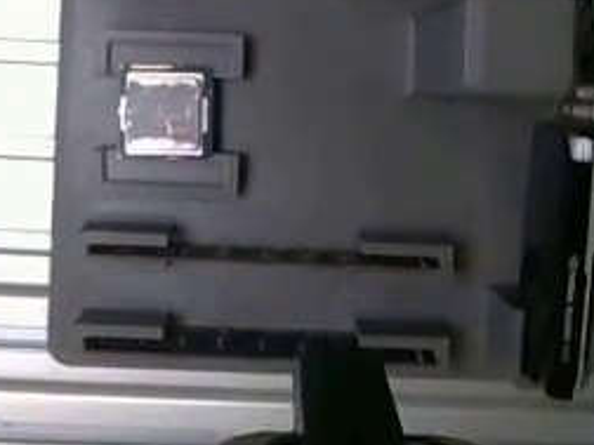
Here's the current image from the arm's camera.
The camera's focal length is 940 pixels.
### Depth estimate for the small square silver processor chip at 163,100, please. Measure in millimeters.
364

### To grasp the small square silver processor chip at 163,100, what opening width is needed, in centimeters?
3

